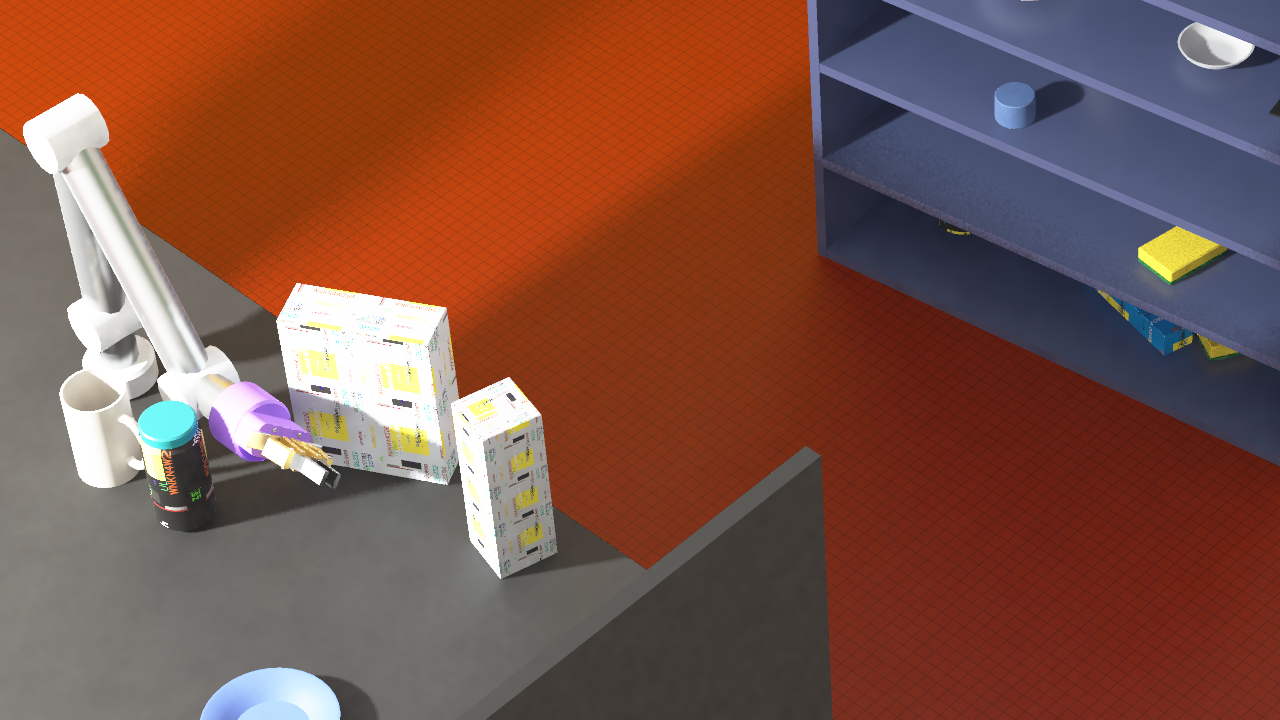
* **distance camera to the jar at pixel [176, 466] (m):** 3.86
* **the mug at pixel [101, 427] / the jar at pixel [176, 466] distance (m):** 0.12
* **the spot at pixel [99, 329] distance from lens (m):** 4.00
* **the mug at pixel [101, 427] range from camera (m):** 3.92
